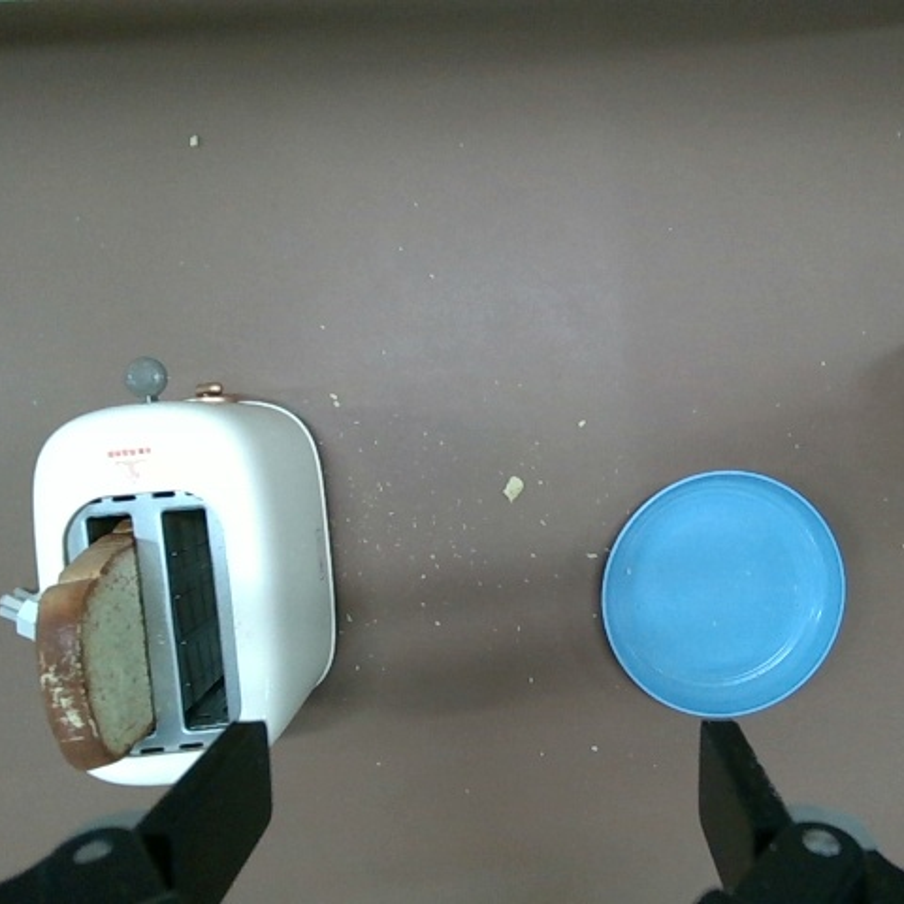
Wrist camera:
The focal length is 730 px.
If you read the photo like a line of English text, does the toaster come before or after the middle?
before

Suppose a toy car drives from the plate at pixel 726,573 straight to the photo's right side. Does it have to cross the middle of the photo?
no

